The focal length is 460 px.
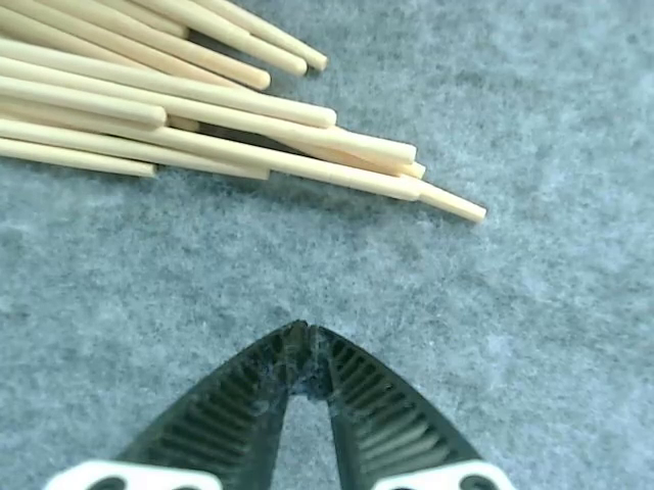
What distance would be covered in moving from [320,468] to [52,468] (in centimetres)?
7.8

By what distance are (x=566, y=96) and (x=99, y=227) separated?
0.503 ft

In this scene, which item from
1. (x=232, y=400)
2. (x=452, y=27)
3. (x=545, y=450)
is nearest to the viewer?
(x=232, y=400)

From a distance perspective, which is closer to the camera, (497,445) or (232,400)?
(232,400)

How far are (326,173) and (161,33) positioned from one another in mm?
72

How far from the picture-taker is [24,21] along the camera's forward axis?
151 mm

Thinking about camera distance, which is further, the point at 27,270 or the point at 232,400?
the point at 27,270

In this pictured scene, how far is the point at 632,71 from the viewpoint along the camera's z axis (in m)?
0.149

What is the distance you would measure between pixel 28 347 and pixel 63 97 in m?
0.077

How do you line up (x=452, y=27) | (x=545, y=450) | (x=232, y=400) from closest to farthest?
(x=232, y=400) → (x=545, y=450) → (x=452, y=27)

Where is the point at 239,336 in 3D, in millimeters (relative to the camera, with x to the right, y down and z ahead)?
(-30, 27, 138)

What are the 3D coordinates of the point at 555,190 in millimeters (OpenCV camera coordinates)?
(67, -17, 143)

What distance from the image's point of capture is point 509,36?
0.152 m

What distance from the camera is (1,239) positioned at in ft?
0.474

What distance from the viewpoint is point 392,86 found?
0.491 feet

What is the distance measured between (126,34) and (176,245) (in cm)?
7.1

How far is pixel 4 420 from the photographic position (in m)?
0.136

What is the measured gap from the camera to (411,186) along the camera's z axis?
0.135 meters

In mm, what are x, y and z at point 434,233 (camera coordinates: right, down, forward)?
(30, -4, 141)

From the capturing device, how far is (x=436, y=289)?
0.139m

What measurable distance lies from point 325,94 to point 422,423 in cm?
10.6

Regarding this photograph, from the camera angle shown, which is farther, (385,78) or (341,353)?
(385,78)

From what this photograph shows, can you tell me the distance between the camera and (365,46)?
0.152 meters
